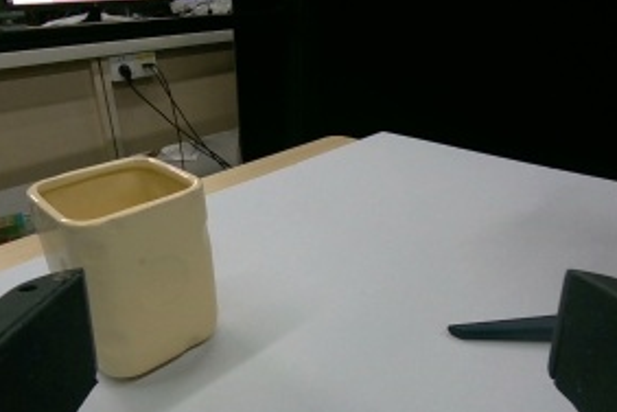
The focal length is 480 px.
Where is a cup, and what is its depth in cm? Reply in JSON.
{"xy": [141, 290], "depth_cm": 25.2}
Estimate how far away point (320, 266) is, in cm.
39.6
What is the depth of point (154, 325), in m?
0.267
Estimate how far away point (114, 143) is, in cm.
169.7
